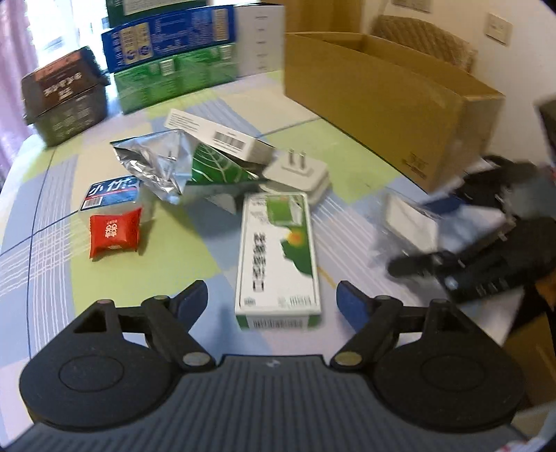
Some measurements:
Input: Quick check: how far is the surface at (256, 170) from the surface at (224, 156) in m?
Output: 0.047 m.
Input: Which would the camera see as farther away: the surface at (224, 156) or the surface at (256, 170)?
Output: The surface at (256, 170).
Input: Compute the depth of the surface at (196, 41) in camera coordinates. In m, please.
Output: 0.418 m.
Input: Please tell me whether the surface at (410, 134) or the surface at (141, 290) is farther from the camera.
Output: The surface at (410, 134).
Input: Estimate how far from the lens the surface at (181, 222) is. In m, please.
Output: 0.252 m.
